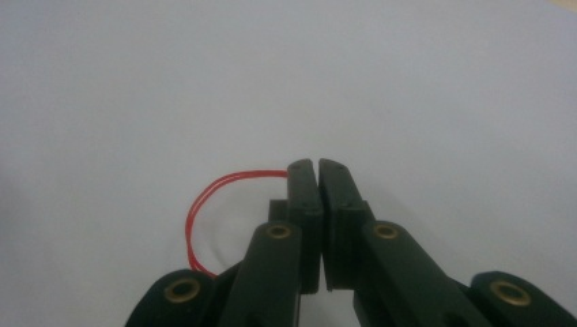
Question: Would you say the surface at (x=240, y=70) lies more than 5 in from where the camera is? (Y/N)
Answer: Y

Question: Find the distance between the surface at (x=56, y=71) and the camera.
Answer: ~7.4 in

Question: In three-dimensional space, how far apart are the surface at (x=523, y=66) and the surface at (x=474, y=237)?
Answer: ~4.7 in

